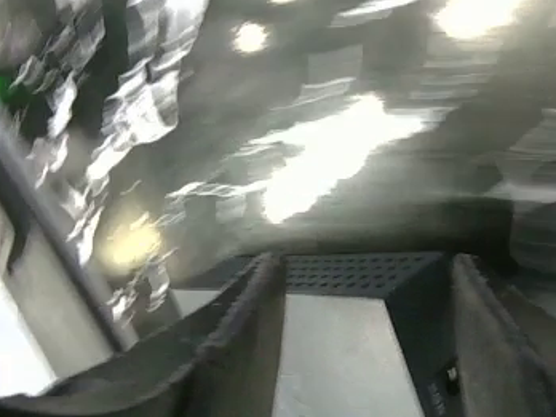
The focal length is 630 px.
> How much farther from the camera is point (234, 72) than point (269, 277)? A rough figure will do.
My estimate is 57 mm.
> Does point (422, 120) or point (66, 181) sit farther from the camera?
Point (66, 181).
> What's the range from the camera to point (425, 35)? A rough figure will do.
131 mm, roughly.
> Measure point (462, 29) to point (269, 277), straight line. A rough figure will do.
Best guess: 64 mm.
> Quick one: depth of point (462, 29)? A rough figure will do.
Maybe 124 mm.
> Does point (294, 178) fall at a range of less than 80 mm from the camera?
Nope.
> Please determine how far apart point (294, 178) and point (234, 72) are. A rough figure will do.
Around 36 mm.
